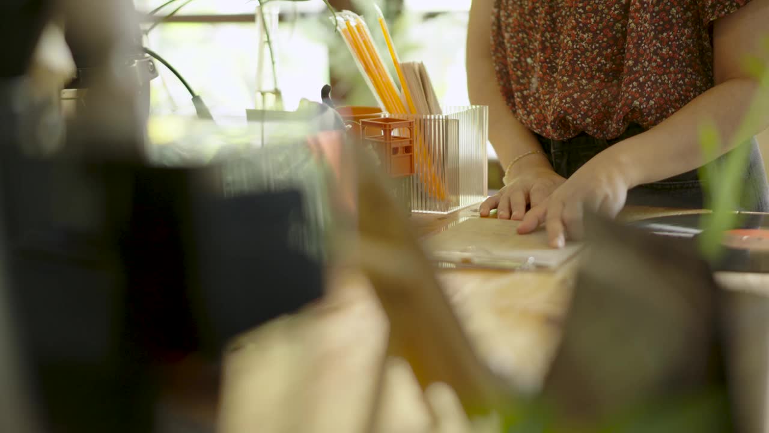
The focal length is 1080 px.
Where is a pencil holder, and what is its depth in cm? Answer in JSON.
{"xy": [449, 159], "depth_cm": 121.0}
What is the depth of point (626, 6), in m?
1.334
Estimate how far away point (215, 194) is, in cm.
61.3
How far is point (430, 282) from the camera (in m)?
0.593
